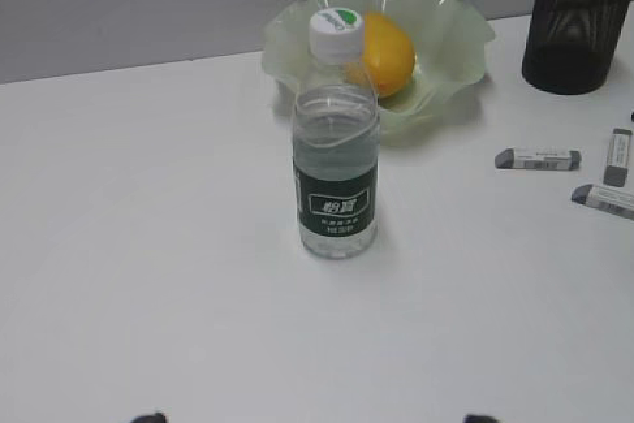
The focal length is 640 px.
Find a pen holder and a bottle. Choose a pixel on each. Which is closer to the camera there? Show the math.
Pen holder: pixel (573, 33), depth: about 56.5 cm
Bottle: pixel (336, 130), depth: about 40.4 cm
Comparison: 40.4 < 56.5
Closer: bottle
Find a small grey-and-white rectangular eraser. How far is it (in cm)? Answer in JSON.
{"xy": [514, 156], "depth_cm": 53.0}
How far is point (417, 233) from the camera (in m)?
0.493
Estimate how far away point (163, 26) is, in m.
0.656
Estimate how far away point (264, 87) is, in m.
0.643
